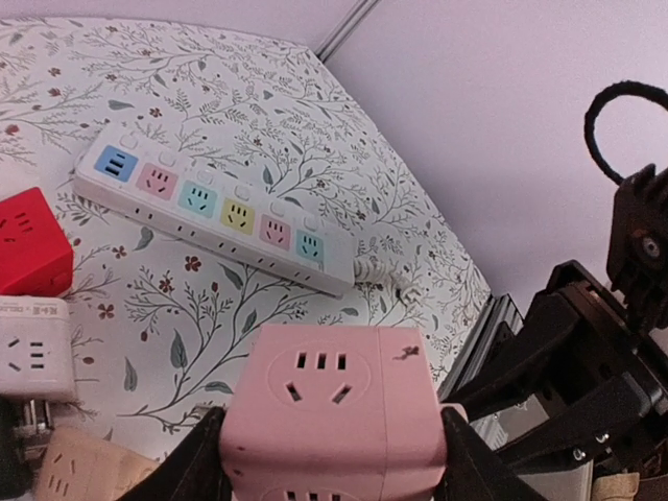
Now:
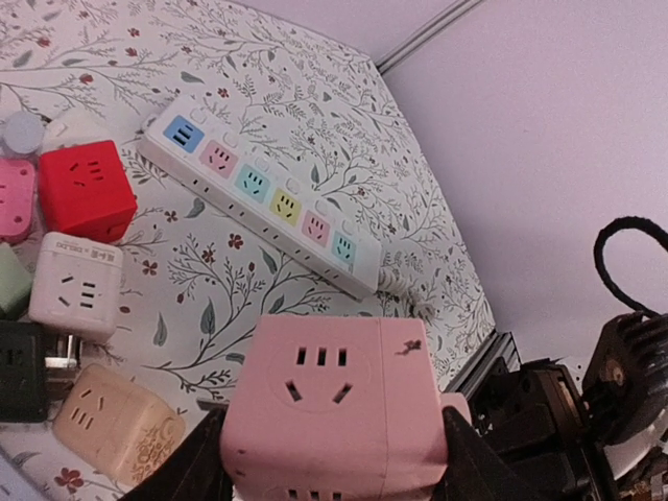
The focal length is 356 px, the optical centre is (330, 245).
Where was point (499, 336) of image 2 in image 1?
[497, 300]
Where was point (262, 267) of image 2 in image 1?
[226, 285]
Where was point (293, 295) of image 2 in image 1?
[266, 307]
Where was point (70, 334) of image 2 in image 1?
[31, 399]
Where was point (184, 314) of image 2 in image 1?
[151, 352]
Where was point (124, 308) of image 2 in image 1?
[88, 359]
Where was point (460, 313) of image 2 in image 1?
[452, 286]
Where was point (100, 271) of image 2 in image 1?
[45, 327]
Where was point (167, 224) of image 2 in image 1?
[117, 261]
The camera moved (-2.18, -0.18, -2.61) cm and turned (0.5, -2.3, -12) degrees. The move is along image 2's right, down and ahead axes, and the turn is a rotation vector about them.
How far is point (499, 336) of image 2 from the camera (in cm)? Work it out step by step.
Same point in image 1: (497, 300)
Lens distortion: too large to triangulate
Depth by eye ≈ 71.1 cm
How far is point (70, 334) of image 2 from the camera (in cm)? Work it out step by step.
Same point in image 1: (31, 399)
Lens distortion: too large to triangulate
Depth by eye ≈ 17.7 cm
